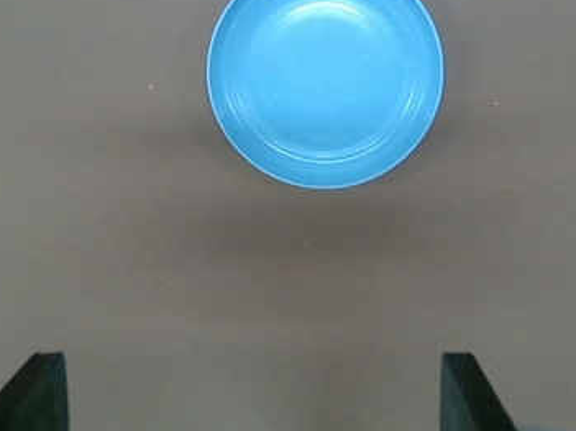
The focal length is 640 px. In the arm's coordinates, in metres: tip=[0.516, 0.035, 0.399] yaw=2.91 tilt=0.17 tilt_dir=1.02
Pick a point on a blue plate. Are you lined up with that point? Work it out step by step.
Blue plate: at (325, 61)
Going straight down, the gripper lands at: (308, 82)
Offset right in the picture: about 0.015 m
Offset up in the picture: about 0.018 m
Picture right, in the arm's axes = (cos(yaw), sin(yaw)) = (cos(2.91), sin(2.91)) = (-0.973, 0.230)
Picture up, in the arm's axes = (-sin(yaw), cos(yaw)) = (-0.230, -0.973)
Move = offset right * picture right + offset up * picture up = 0.015 * (-0.973, 0.230) + 0.018 * (-0.230, -0.973) = (-0.019, -0.014) m
New position = tip + move = (0.516, 0.035) + (-0.019, -0.014) = (0.497, 0.021) m
Length of the move = sqrt((-0.019)^2 + (-0.014)^2) = 0.024 m
Lined up (within 0.02 m)? 0.024 >= 0.02, so no
